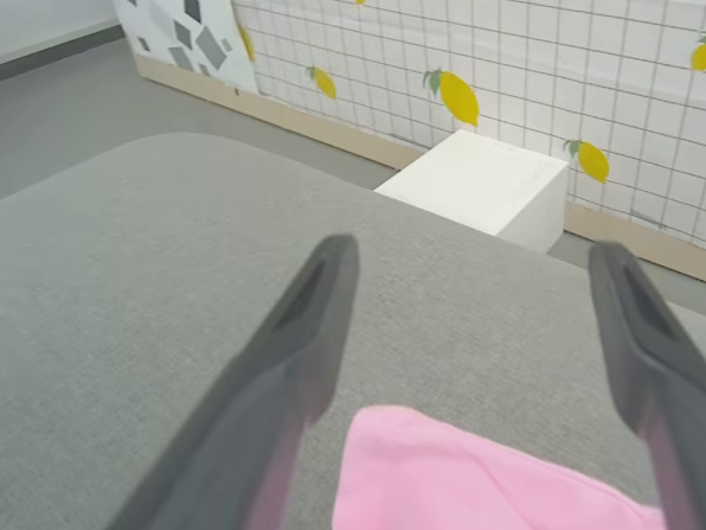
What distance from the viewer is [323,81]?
120.3cm

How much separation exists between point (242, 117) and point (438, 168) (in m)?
0.741

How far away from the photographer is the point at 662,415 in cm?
7.3

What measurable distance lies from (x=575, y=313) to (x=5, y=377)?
0.354 meters

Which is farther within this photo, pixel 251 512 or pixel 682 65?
pixel 682 65

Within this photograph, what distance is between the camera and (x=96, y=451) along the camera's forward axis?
34.4cm

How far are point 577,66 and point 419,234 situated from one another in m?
0.496

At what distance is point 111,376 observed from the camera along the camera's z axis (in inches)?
15.08

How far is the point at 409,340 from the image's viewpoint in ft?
1.201

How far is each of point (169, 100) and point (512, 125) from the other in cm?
107.8

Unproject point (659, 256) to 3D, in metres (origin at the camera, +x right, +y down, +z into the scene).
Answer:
(0.476, -0.010, 0.855)

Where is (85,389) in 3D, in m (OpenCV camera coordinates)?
(-0.152, 0.070, 0.378)

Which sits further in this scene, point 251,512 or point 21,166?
point 21,166

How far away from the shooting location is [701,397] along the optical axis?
0.231 feet

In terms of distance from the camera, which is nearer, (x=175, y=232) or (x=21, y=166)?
(x=175, y=232)

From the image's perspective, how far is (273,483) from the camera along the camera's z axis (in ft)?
0.254

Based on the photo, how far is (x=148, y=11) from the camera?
1.539m

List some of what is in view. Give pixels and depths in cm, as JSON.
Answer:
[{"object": "lemon-patterned panel", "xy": [640, 1], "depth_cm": 67.0}]
